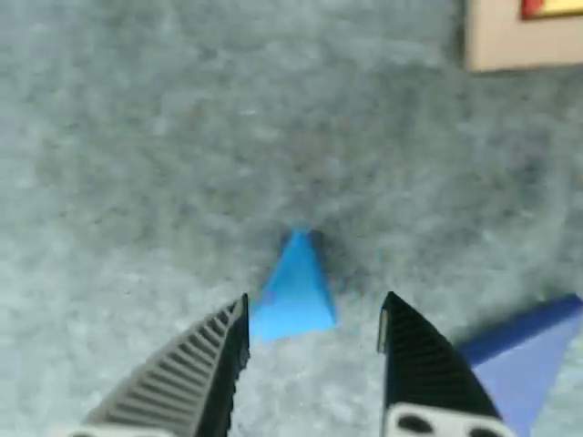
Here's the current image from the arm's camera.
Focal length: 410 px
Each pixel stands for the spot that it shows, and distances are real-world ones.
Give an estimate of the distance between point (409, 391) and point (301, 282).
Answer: ~2.0 in
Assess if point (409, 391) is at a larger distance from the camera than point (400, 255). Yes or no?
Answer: No.
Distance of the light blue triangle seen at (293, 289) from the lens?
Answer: Looks like 4.9 in.
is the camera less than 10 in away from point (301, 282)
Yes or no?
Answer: Yes.
